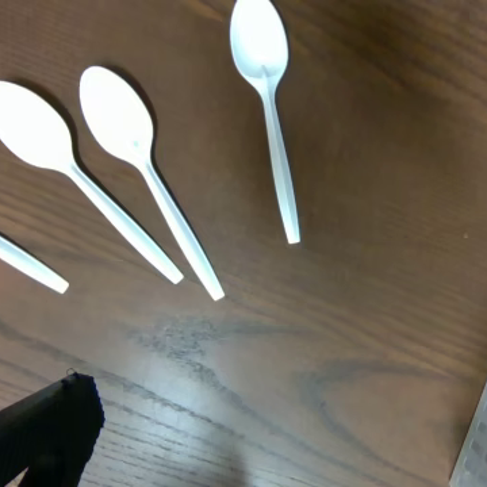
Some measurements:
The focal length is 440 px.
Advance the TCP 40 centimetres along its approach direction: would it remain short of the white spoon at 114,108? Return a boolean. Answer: False
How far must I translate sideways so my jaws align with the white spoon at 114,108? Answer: 120 millimetres left.
